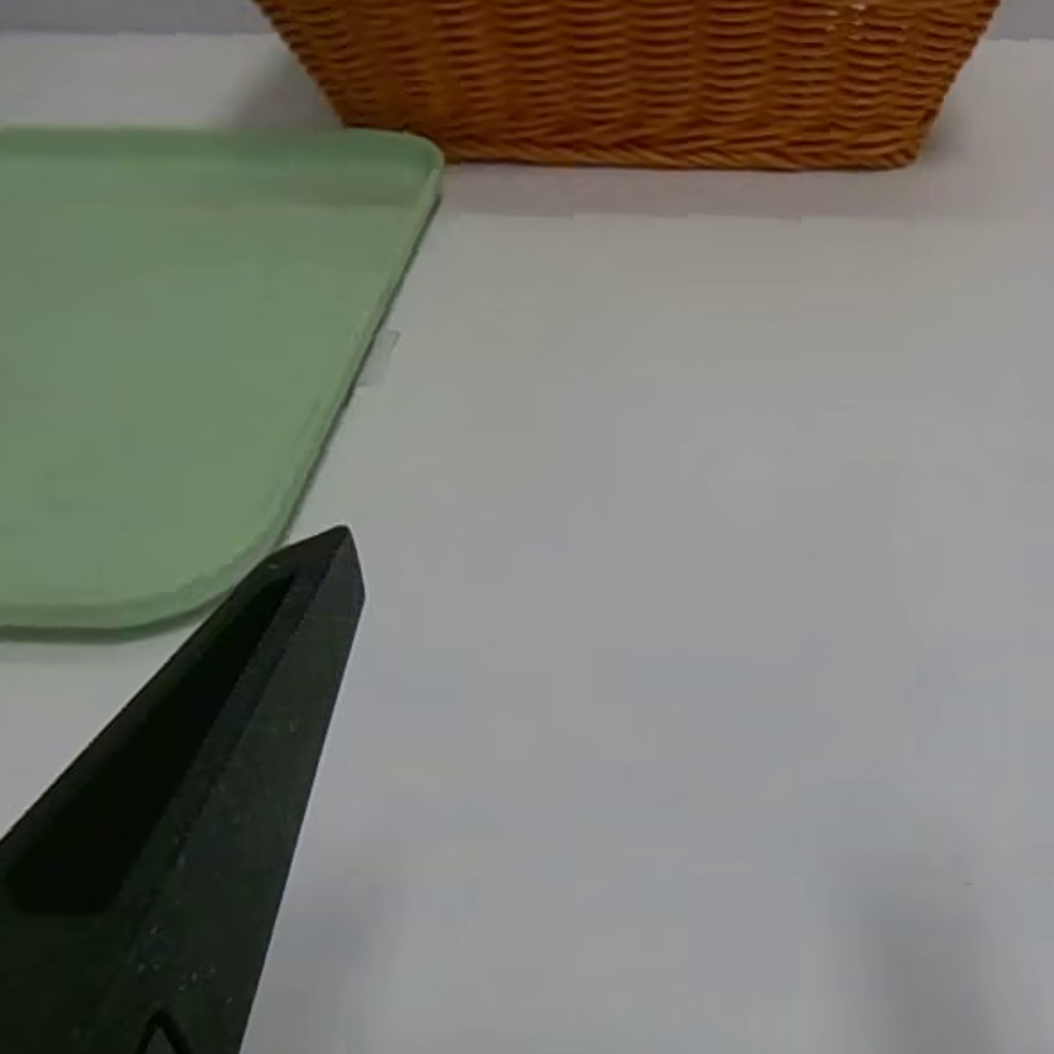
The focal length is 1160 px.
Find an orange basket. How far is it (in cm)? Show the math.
Pixel: (596, 66)
Edge pixels: (308, 68), (958, 68)
Apparent span = 958 − 308 = 650 px
Real span ≈ 23.2 cm
Distance from the camera = focal length × real span ÷ apparent span = 1160 × 23.2 ÷ 650 = 41.4 cm
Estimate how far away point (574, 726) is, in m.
0.23
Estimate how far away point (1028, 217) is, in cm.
42.0
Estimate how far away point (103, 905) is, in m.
0.08
